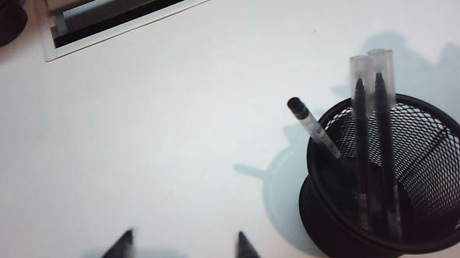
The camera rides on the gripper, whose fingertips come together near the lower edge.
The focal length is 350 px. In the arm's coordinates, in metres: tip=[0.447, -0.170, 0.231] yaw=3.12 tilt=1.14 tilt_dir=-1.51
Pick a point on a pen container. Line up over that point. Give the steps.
Pen container: at (426, 134)
Going straight down, the gripper lands: below the image
Error right in the image ≈ 0.118 m
Error up in the image ≈ 0.089 m
Image right, in the arm's axes = (cos(yaw), sin(yaw)) = (cos(3.12), sin(3.12)) = (-1.000, 0.022)
Image up, in the arm's axes = (-sin(yaw), cos(yaw)) = (-0.022, -1.000)
Move = error right × image right + error up × image up = 0.118 × (-1.000, 0.022) + 0.089 × (-0.022, -1.000) = (-0.120, -0.086) m
Target = tip + move = (0.447, -0.170) + (-0.120, -0.086) = (0.327, -0.256) m
Length of the move = √((-0.120)² + (-0.086)²) = 0.148 m
Lined up before moving (within 0.02 m)? 0.148 ≥ 0.02, so no
